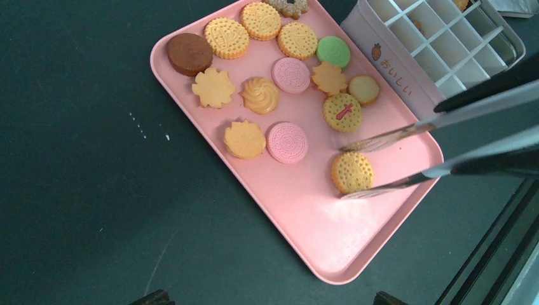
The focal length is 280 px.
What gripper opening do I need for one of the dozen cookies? 0.040m
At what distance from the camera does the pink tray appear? 0.282m
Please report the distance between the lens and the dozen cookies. 0.288m
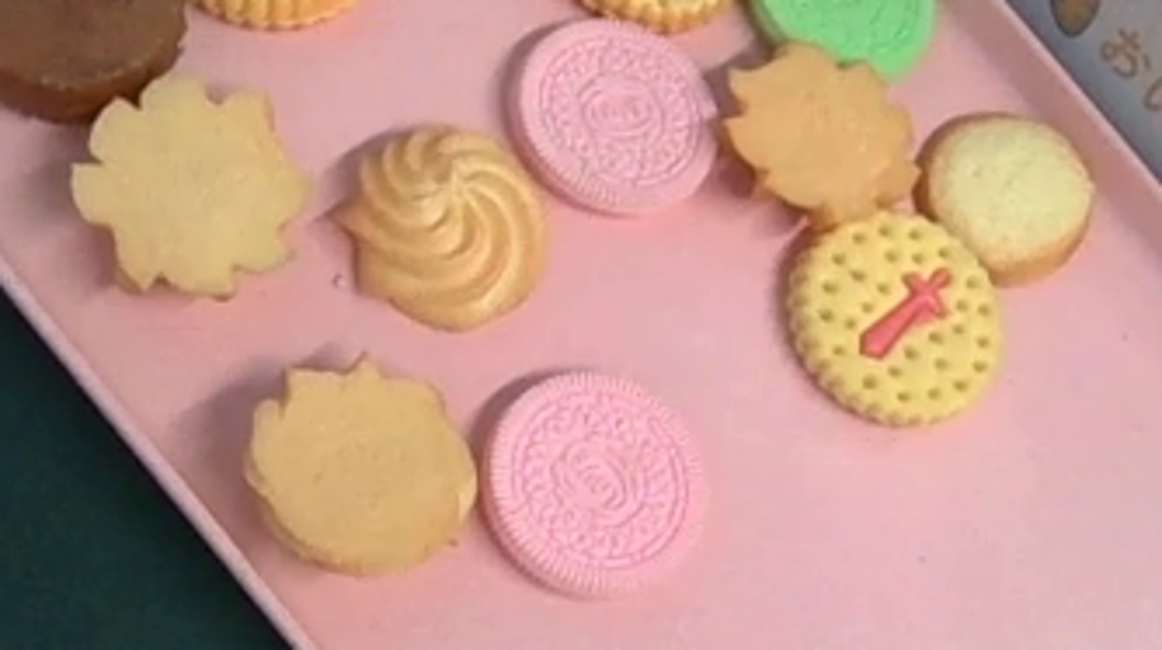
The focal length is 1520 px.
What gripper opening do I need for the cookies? 0.044m
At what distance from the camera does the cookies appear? 0.313m
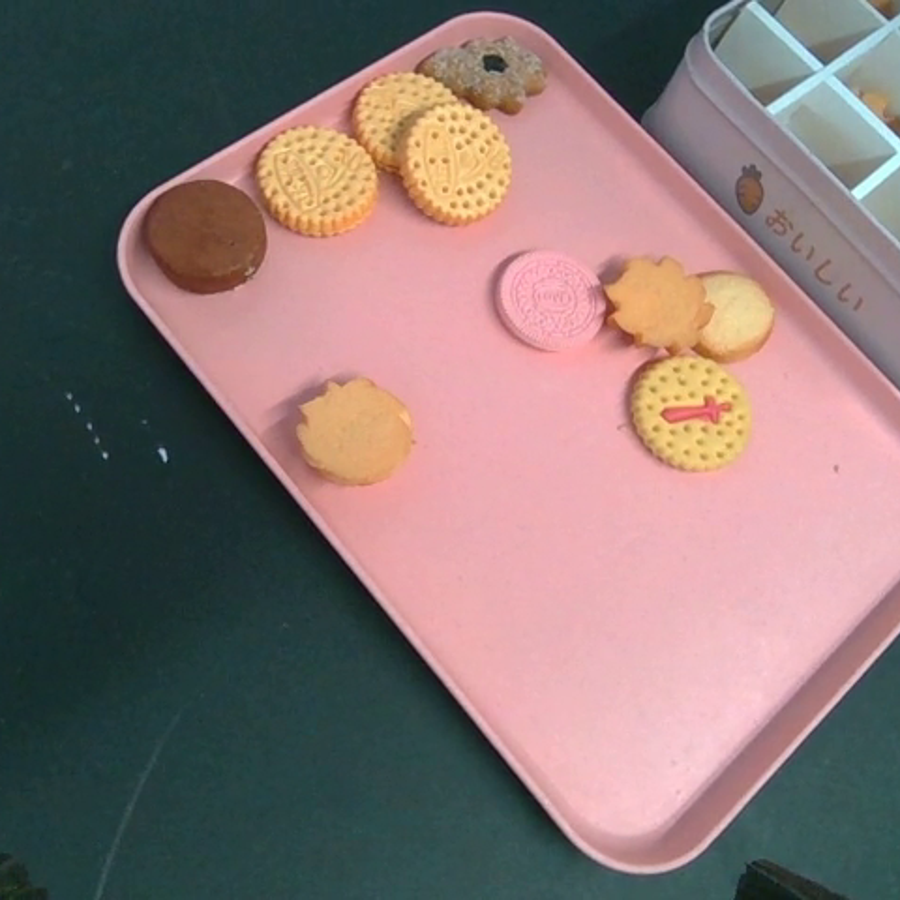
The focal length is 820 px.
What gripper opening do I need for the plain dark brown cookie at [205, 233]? 0.044m
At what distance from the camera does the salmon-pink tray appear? 0.295m
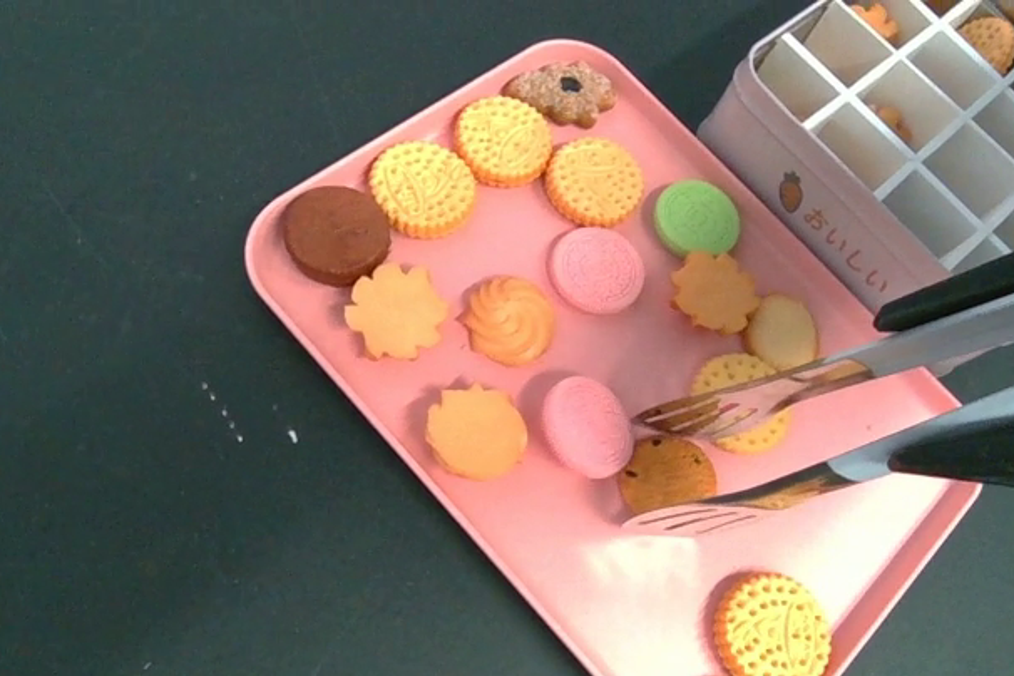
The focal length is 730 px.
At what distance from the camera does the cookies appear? 0.313m
